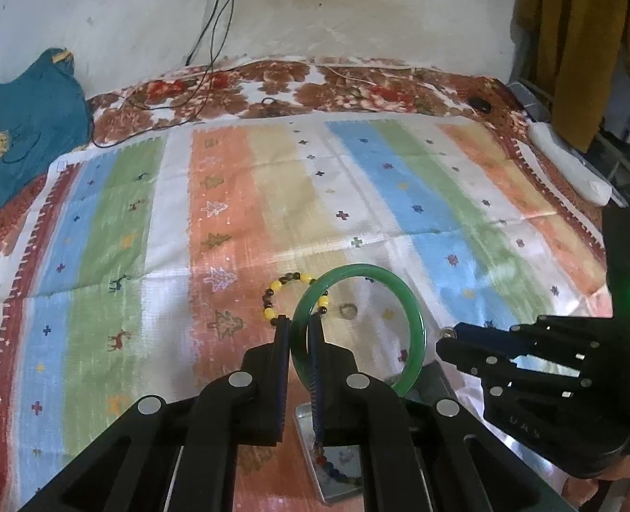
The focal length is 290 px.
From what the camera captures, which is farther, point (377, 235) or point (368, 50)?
point (368, 50)

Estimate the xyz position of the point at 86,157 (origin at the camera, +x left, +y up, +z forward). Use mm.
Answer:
(528, 233, 498)

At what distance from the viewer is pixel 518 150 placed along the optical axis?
66.3 cm

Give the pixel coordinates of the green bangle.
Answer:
(411, 321)

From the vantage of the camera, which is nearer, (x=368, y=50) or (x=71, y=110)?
(x=71, y=110)

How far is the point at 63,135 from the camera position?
0.481 meters

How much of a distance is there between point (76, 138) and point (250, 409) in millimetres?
812

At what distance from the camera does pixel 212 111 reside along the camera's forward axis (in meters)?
0.626

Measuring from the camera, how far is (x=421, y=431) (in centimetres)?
6.7

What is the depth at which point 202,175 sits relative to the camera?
46.0cm

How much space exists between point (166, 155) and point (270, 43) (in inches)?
21.26

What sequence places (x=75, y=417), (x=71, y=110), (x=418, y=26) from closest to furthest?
(x=75, y=417) → (x=71, y=110) → (x=418, y=26)

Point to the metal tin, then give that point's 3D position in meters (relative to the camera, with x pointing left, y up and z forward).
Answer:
(331, 472), at (-0.018, -0.198, 0.212)

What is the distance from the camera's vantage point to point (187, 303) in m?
0.312

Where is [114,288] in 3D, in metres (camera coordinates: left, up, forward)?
(0.255, -0.042, 0.308)

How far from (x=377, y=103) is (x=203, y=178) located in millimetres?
544

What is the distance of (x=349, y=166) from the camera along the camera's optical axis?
1.687ft

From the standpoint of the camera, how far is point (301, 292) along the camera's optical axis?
33.9 centimetres

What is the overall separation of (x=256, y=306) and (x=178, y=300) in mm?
93
